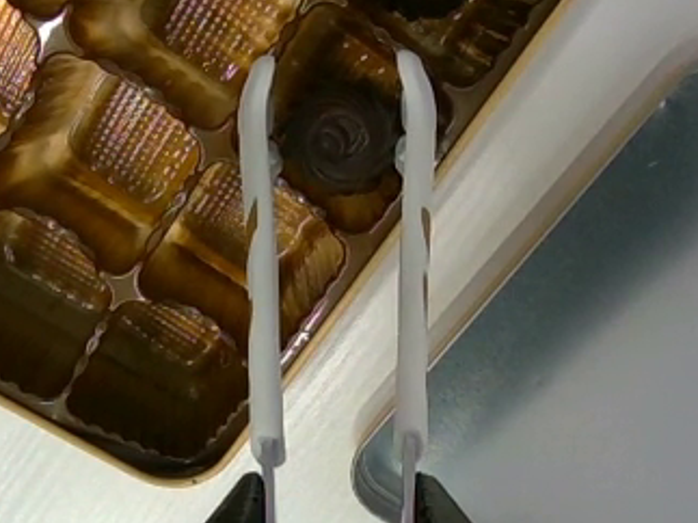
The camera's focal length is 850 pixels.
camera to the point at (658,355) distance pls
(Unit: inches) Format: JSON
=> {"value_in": 11.2}
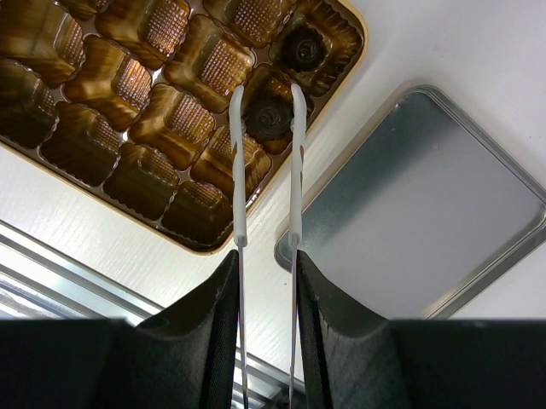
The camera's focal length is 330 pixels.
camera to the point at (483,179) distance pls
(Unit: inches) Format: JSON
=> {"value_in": 10.9}
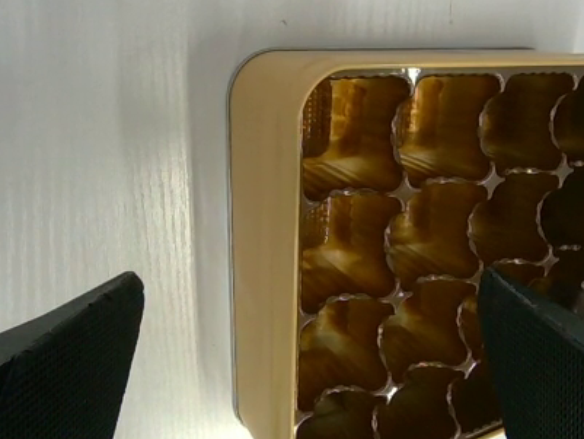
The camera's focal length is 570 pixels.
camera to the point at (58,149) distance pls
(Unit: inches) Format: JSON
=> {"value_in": 7.9}
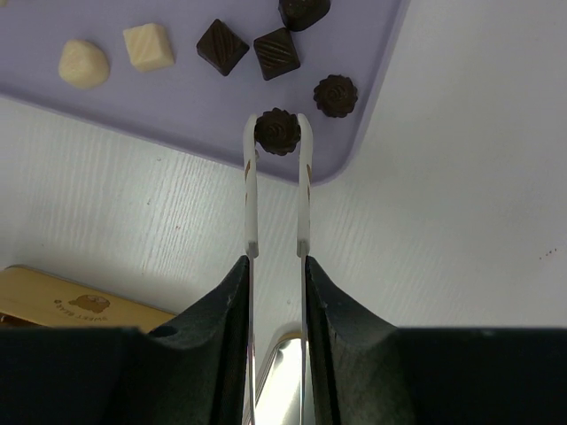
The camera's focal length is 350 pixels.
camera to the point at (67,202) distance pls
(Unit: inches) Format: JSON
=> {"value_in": 10.7}
